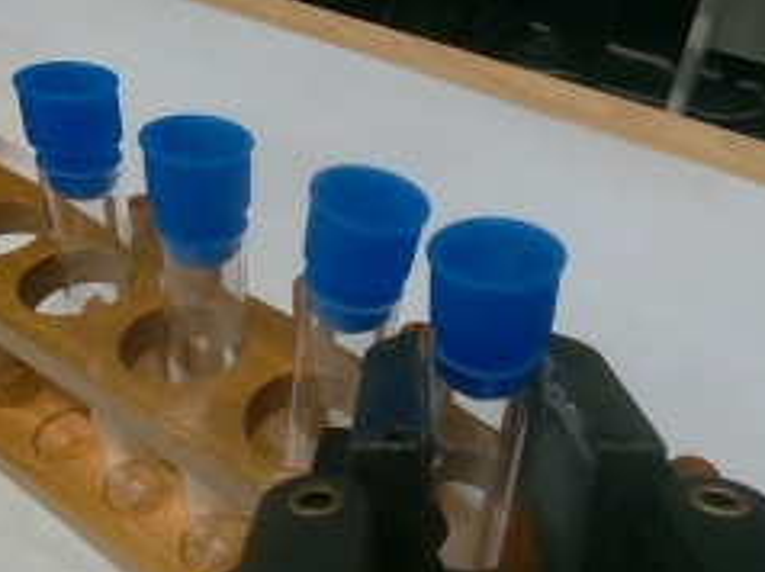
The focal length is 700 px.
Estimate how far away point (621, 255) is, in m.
0.30
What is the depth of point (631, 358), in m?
0.26
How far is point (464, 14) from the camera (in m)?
1.81
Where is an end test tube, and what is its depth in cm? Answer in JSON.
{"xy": [368, 207], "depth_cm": 8.0}
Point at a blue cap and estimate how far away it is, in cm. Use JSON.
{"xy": [496, 258], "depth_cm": 7.4}
